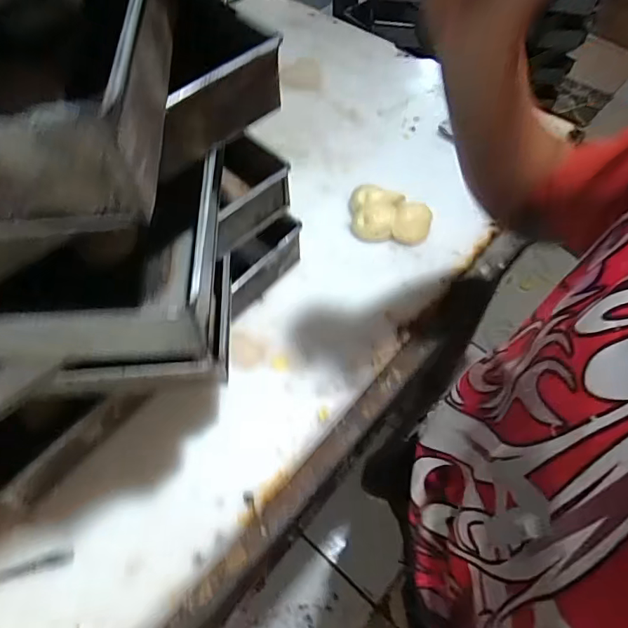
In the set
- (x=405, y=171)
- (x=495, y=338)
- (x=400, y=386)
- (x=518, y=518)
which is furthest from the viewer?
(x=495, y=338)

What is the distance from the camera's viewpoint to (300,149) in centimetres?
72.1

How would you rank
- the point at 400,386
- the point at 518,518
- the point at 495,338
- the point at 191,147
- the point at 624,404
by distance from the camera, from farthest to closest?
the point at 495,338, the point at 400,386, the point at 191,147, the point at 518,518, the point at 624,404

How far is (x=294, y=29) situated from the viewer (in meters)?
0.931

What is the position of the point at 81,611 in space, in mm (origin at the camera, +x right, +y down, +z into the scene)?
(-202, 258, 431)

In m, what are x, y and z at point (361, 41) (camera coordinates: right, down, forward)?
(0.088, -0.504, 0.898)

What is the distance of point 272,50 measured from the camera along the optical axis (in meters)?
0.331

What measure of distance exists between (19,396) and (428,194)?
0.551m

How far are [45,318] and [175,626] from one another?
0.956 feet

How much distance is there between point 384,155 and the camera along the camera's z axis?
29.02 inches

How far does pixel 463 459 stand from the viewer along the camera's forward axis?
431mm

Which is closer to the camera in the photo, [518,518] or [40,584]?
[518,518]

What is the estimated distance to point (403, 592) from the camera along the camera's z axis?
48.60 inches

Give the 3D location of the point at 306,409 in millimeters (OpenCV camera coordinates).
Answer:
(-7, 102, 527)

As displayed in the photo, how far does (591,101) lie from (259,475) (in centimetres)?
247.2

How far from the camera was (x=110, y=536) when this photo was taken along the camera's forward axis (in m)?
0.462

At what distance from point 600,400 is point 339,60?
79.7cm

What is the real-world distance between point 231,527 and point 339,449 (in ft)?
0.431

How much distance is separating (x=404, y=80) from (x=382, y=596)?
1161mm

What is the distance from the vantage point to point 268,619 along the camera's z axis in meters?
1.177

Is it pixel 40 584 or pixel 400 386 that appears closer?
pixel 40 584

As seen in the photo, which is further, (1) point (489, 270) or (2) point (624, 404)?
(1) point (489, 270)

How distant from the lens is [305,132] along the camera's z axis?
748 mm
